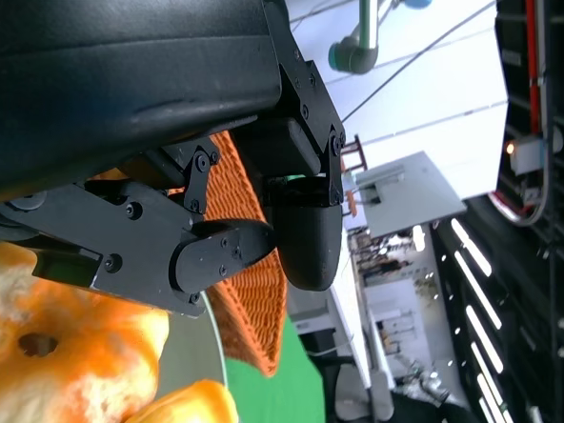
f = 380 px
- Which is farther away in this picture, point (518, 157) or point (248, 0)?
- Point (518, 157)
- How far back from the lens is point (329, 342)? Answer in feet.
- ~4.4 feet
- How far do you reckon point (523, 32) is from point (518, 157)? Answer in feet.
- ~4.1 feet
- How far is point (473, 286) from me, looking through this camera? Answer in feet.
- ~17.9 feet
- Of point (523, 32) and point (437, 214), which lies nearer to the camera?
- Point (437, 214)
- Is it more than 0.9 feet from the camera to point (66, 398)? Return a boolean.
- False
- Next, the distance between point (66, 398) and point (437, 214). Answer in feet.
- ~4.4 feet
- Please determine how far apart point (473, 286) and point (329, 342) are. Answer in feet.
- ~16.2 feet
